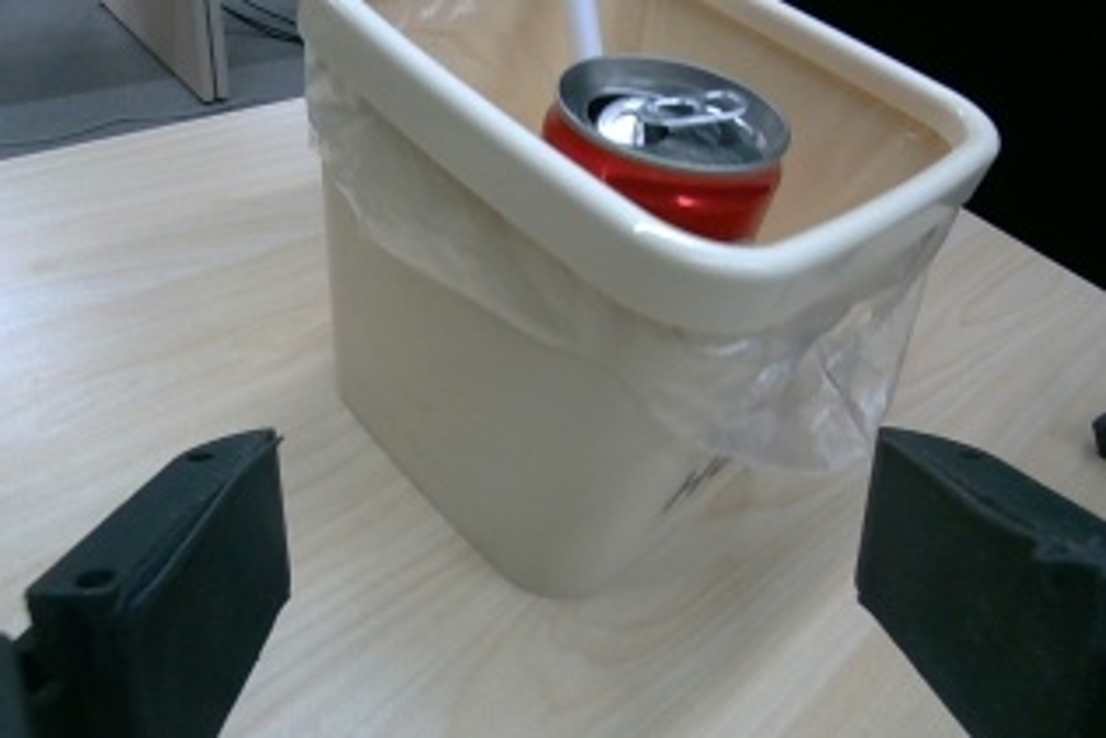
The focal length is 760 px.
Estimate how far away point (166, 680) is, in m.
0.070
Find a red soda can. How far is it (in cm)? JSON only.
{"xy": [670, 131], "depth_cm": 16.7}
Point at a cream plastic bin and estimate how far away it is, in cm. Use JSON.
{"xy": [586, 355], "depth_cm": 17.3}
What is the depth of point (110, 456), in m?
0.265
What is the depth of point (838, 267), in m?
0.164
